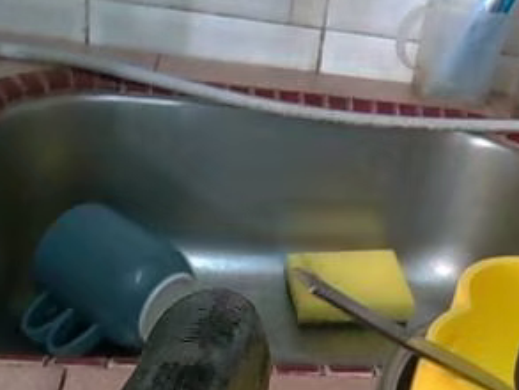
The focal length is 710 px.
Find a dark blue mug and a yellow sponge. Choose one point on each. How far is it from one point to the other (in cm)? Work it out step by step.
Dark blue mug: pixel (110, 275), depth ≈ 47.6 cm
Yellow sponge: pixel (369, 275), depth ≈ 59.0 cm
Offset in the image plane ≈ 17.7 cm
Depth offset = 59.0 − 47.6 = 11.4 cm
Distance = √(offset in the image plane² + depth offset²) = √(17.7² + 11.4²) = 21.1 cm
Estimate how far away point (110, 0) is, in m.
0.57
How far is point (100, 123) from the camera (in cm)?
52.2
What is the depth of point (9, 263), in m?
0.47
